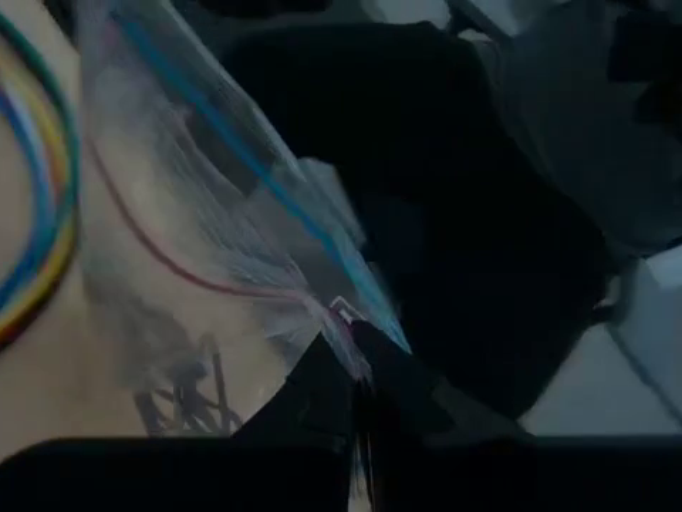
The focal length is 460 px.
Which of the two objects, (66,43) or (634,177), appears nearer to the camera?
(66,43)

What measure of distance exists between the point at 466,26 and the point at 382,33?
8.11 inches

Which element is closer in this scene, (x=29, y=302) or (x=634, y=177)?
(x=29, y=302)

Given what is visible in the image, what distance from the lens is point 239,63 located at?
0.65 m

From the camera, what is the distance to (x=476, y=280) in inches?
24.70

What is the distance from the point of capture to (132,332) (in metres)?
0.17

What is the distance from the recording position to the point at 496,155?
0.67m

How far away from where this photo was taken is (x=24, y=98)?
25.5 centimetres

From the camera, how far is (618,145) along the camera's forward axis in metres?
0.59

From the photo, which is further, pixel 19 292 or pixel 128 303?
pixel 19 292

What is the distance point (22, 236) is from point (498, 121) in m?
0.61

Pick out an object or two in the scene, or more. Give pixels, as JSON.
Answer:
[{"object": "bag", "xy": [210, 214]}]

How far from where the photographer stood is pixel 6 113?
249 millimetres

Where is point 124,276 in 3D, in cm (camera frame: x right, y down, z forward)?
(-8.5, 0.8, 17.5)

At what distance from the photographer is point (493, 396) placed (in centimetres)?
51.8

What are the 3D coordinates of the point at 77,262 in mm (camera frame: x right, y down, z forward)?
(-143, 3, 241)

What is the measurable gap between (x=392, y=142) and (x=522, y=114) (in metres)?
0.18

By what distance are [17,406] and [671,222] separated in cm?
75.5
